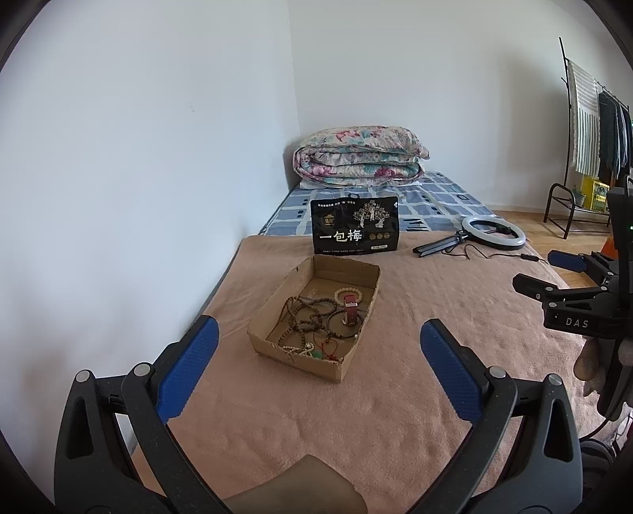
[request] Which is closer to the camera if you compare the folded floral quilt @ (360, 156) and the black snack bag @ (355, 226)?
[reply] The black snack bag.
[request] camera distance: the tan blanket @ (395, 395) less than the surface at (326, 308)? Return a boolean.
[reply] True
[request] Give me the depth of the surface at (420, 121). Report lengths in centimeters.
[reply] About 146.9 cm.
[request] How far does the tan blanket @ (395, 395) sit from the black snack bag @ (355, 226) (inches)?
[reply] About 17.1 in.
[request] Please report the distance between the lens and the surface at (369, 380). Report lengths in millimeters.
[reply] About 334 mm.
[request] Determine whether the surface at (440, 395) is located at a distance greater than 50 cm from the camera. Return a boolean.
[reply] False
